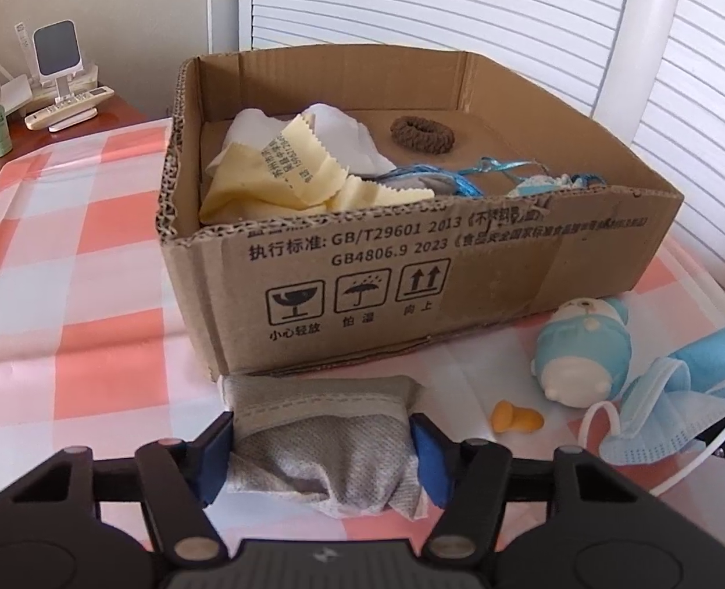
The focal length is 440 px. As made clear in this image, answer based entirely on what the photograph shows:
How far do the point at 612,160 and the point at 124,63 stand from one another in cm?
87.4

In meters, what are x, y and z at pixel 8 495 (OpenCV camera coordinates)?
(-0.065, 0.037, 0.054)

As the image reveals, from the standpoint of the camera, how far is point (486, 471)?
85mm

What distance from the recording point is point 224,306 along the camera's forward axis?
13.8cm

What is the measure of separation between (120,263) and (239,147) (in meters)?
0.094

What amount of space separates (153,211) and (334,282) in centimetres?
16.8

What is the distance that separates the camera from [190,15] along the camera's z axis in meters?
0.725

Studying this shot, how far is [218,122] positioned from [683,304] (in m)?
0.377

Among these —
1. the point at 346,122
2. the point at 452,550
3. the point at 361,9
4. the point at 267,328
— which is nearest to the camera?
the point at 452,550

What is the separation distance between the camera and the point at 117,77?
0.703 metres

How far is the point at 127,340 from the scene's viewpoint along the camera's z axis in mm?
181

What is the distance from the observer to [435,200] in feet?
0.459

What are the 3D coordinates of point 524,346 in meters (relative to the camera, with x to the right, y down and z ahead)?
(0.081, 0.025, 0.205)

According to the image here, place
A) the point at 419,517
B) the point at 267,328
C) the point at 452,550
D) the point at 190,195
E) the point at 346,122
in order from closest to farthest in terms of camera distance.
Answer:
the point at 452,550 < the point at 419,517 < the point at 267,328 < the point at 190,195 < the point at 346,122

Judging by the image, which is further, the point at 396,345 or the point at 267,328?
the point at 396,345

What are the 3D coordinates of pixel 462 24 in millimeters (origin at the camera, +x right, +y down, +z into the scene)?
(138, -354, 480)

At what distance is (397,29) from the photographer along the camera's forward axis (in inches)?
21.84

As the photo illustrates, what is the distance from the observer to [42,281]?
0.197 m

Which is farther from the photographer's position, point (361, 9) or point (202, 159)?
point (361, 9)

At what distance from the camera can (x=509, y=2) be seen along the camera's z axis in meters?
0.417

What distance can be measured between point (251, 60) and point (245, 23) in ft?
2.127

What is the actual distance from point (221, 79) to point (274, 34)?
1.872ft

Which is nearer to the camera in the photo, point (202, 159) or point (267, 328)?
point (267, 328)
